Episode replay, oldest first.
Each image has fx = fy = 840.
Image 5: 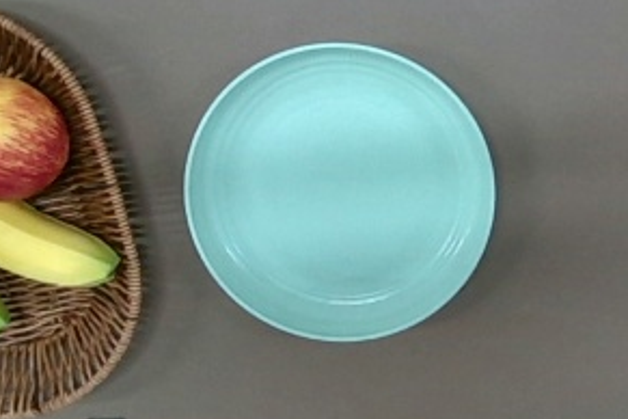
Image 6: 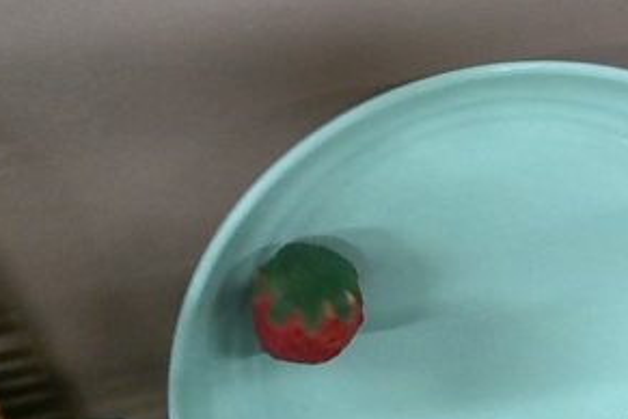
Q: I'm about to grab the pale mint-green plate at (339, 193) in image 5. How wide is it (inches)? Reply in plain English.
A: Edge to edge, the pale mint-green plate at (339, 193) in image 5 spans 7.8 inches.
